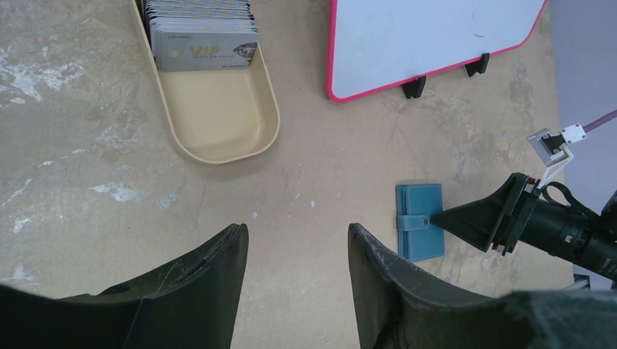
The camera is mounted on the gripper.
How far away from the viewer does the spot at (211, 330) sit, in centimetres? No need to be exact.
9 cm.
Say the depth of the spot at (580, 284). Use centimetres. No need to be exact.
67 cm.
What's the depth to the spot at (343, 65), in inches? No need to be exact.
14 in.
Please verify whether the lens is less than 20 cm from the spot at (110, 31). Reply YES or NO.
NO.
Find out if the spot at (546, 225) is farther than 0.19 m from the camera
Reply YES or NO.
YES.
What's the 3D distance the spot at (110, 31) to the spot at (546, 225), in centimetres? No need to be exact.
49 cm.
